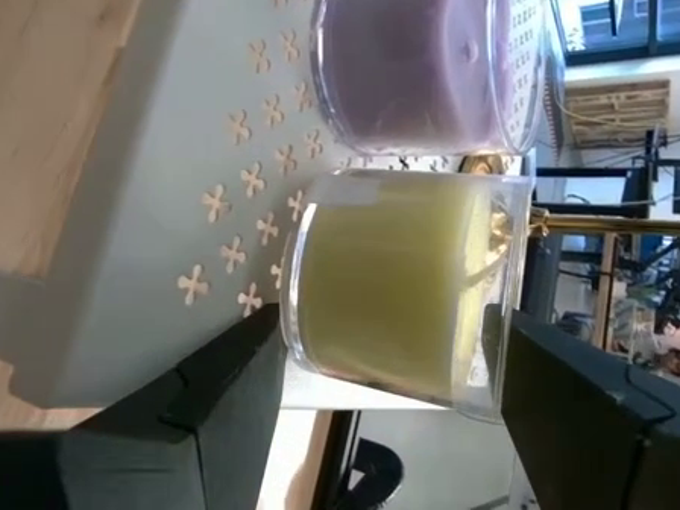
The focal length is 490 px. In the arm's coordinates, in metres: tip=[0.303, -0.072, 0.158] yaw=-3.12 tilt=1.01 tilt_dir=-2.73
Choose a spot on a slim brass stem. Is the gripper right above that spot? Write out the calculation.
Slim brass stem: at (673, 228)
Going straight down, the gripper lands at: (29, 271)
Gap right in the picture ≈ 0.133 m
Gap up in the picture ≈ 0.020 m
Picture right, in the arm's axes = (cos(yaw), sin(yaw)) = (cos(-3.12), sin(-3.12)) = (-1.000, -0.022)
Picture up, in the arm's axes = (-sin(yaw), cos(yaw)) = (0.022, -1.000)
Move = gap right × picture right + gap up × picture up = 0.133 × (-1.000, -0.022) + 0.020 × (0.022, -1.000) = (-0.133, -0.023) m
Goal = tip + move = (0.303, -0.072) + (-0.133, -0.023) = (0.170, -0.095) m
Distance to move = √((-0.133)² + (-0.023)²) = 0.135 m
Lined up (within 0.02 m)? 0.135 ≥ 0.02, so no
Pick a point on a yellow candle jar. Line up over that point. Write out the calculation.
Yellow candle jar: at (401, 292)
Going straight down, the gripper lands at: (29, 271)
Gap right in the picture ≈ -0.012 m (measured in the arm's xy plane; from this camera angle, the point appears right of the landing spot)
Gap up in the picture ≈ 0.009 m (measured in the arm's xy plane; from this camera angle, the point appears below the landing spot)
Picture right, in the arm's axes = (cos(yaw), sin(yaw)) = (cos(-3.12), sin(-3.12)) = (-1.000, -0.022)
Picture up, in the arm's axes = (-sin(yaw), cos(yaw)) = (0.022, -1.000)
Move = gap right × picture right + gap up × picture up = -0.012 × (-1.000, -0.022) + 0.009 × (0.022, -1.000) = (0.012, -0.009) m
Goal = tip + move = (0.303, -0.072) + (0.012, -0.009) = (0.315, -0.081) m
Distance to move = √(0.012² + (-0.009)²) = 0.015 m
Already lined up (within 0.02 m)? 0.015 < 0.02, so yes
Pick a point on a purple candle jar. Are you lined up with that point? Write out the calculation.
Purple candle jar: at (428, 55)
Going straight down, the gripper lands at: (29, 271)
Gap right in the picture ≈ -0.001 m
Gap up in the picture ≈ 0.057 m
Picture right, in the arm's axes = (cos(yaw), sin(yaw)) = (cos(-3.12), sin(-3.12)) = (-1.000, -0.022)
Picture up, in the arm's axes = (-sin(yaw), cos(yaw)) = (0.022, -1.000)
Move = gap right × picture right + gap up × picture up = -0.001 × (-1.000, -0.022) + 0.057 × (0.022, -1.000) = (0.002, -0.057) m
Goal = tip + move = (0.303, -0.072) + (0.002, -0.057) = (0.305, -0.129) m
Distance to move = √(0.002² + (-0.057)²) = 0.057 m
Lined up (within 0.02 m)? 0.057 ≥ 0.02, so no
